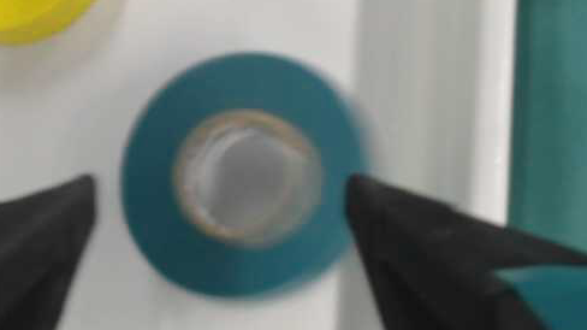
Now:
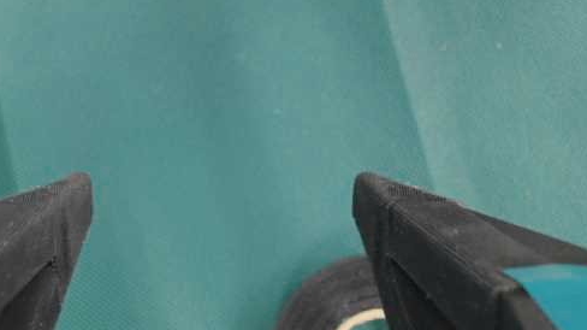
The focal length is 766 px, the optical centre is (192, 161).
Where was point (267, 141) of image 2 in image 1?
out of view
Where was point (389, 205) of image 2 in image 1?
on the gripper
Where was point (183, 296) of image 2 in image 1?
out of view
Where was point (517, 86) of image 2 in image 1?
out of view
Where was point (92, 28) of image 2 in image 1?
out of view
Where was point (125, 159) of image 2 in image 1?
out of view
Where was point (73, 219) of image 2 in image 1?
on the gripper
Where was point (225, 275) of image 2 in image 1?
out of view
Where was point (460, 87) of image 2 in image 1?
out of view
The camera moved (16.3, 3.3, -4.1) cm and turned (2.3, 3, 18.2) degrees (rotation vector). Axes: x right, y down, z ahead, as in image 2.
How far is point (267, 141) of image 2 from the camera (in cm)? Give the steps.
In image 1: out of view, so can't triangulate
Estimated depth ≈ 25.7 cm
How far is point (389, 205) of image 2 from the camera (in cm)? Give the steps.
In image 1: it moves with the camera, so can't triangulate
Estimated depth ≈ 13.8 cm
